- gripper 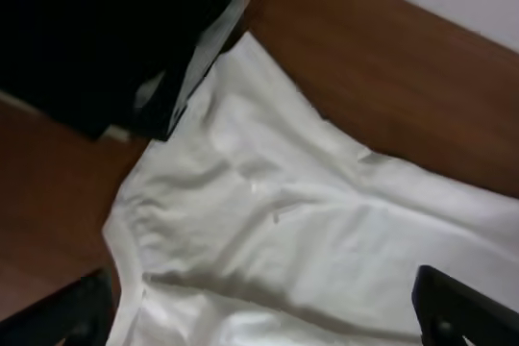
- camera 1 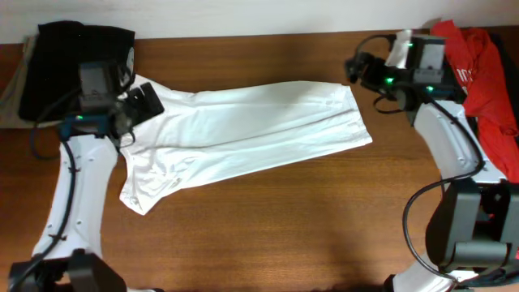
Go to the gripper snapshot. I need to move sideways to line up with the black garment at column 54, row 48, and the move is 168 millimeters left.
